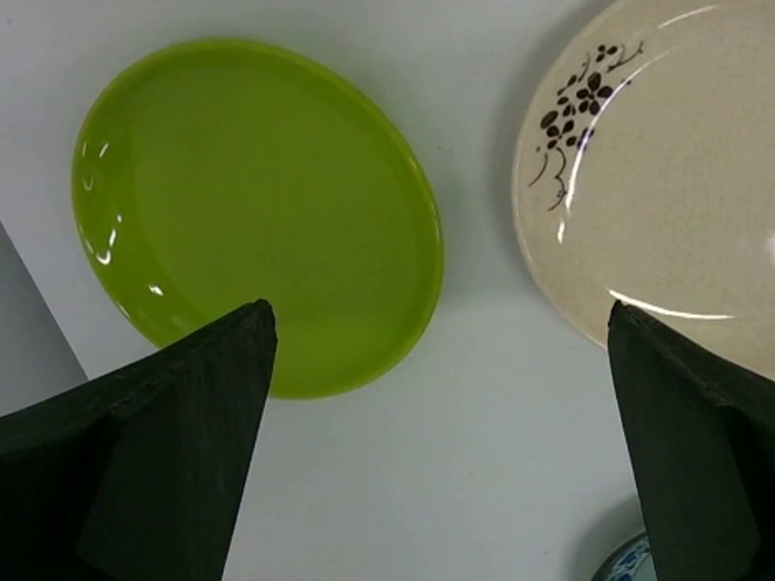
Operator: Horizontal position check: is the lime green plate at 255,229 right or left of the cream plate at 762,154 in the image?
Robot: left
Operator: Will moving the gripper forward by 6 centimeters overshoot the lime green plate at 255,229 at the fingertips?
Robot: no
